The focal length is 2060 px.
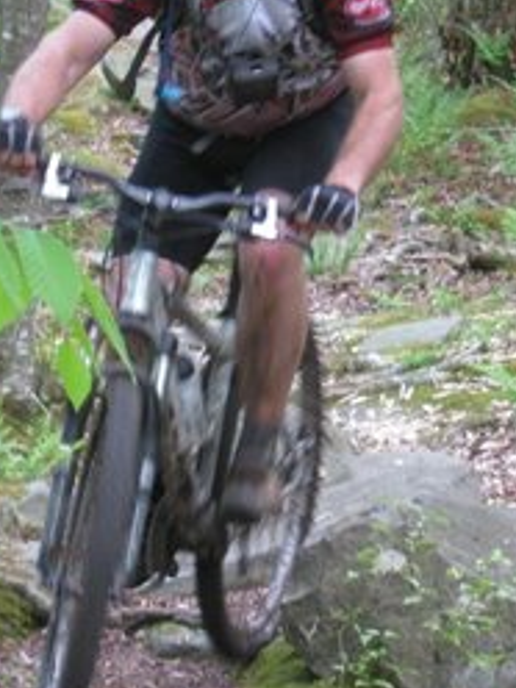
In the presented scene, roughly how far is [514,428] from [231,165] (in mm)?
3431

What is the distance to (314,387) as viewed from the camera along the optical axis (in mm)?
6357

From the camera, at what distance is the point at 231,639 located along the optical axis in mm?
6141

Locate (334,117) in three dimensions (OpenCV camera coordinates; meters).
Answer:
(0.21, -0.62, 5.62)

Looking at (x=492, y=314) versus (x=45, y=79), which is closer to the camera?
(x=45, y=79)

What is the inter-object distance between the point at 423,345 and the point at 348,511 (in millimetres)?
3797

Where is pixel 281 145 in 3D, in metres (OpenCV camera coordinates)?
(0.06, -0.54, 5.59)

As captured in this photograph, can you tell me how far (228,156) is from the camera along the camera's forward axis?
5707 mm

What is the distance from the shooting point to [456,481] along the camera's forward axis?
6910 mm

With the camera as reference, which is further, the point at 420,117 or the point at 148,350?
the point at 420,117

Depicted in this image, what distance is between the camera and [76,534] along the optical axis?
508 centimetres

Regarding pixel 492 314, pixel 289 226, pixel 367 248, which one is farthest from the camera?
pixel 367 248

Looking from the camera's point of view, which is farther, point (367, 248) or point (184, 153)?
point (367, 248)

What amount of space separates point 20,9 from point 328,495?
2803 mm

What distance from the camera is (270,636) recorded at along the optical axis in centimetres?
630

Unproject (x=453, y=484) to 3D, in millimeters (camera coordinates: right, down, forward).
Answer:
(647, 463, 6820)

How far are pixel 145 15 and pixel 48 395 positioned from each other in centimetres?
361

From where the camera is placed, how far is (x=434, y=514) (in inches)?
240

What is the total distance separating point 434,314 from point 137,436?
21.4ft

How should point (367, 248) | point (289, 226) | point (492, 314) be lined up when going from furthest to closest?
point (367, 248) → point (492, 314) → point (289, 226)

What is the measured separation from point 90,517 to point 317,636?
1196 mm

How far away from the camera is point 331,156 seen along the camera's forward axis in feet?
18.3

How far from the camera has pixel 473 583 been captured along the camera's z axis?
5.80m
